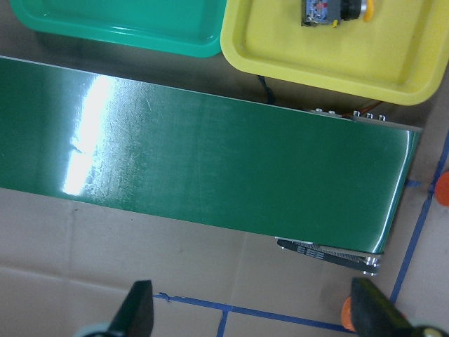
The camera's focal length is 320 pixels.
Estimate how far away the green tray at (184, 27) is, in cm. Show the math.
Real size ≈ 22.4 cm
Edge pixels: (31, 28), (220, 28)
Apparent size = 220 - 31 = 189 px
Depth = focal length * real size / apparent size = 320 * 22.4 / 189 = 37.9 cm
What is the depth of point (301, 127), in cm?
35.7
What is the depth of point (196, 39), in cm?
40.4
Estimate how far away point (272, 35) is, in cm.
40.1
